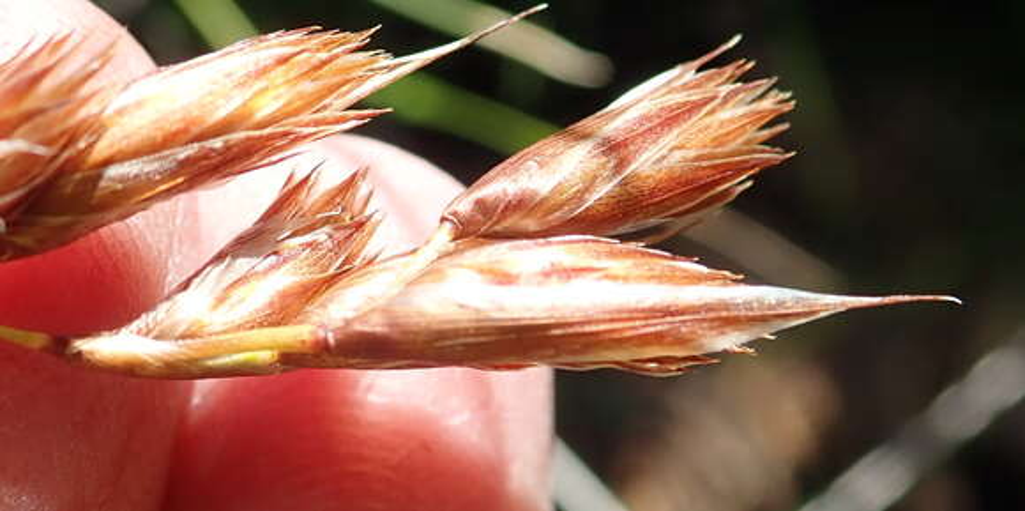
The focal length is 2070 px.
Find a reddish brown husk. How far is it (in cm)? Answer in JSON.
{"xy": [566, 312], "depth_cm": 7.6}
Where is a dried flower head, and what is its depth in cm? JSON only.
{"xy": [635, 161], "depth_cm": 8.4}
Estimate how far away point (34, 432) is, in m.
0.09
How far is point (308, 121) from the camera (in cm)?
8.0
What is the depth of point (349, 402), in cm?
10.1
